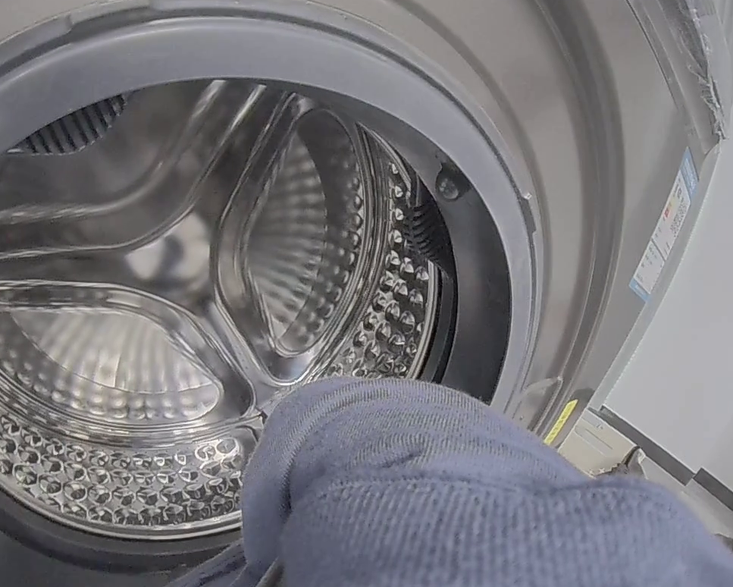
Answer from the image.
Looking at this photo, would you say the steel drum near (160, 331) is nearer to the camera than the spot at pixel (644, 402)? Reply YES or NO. YES
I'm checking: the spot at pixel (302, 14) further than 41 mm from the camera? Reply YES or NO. YES
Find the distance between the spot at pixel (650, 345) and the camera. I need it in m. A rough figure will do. 1.93 m
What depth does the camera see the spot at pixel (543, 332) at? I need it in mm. 233 mm
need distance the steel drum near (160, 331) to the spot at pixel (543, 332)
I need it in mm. 369 mm
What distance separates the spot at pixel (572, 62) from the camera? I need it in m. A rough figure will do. 0.15 m
